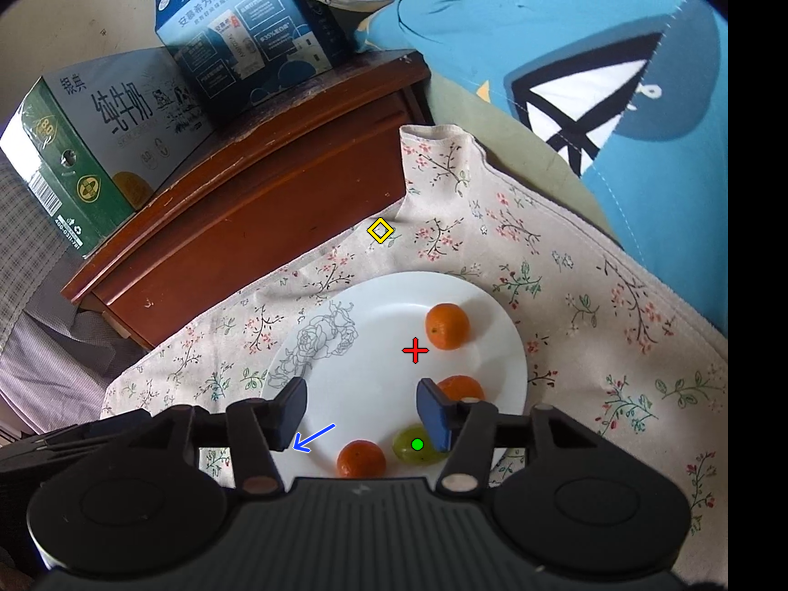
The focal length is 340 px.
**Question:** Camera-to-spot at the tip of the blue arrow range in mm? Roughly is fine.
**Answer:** 233 millimeters

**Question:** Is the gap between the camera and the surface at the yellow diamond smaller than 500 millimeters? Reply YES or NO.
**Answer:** YES

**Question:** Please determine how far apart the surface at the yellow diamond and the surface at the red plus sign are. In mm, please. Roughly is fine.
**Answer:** 148 millimeters

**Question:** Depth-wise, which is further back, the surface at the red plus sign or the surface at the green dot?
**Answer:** The surface at the red plus sign

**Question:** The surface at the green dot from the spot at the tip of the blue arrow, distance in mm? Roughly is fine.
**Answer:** 99 millimeters

